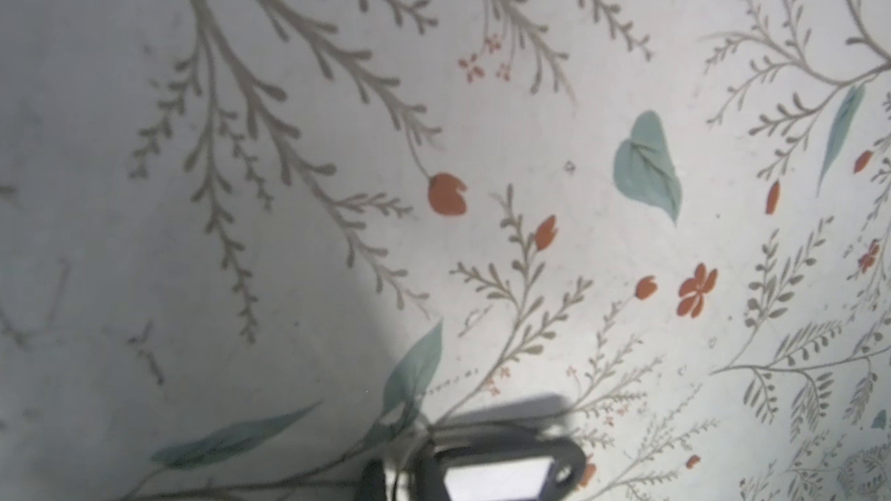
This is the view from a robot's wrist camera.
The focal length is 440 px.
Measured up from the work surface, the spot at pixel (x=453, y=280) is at 0 mm.
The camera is 72 mm above the work surface.
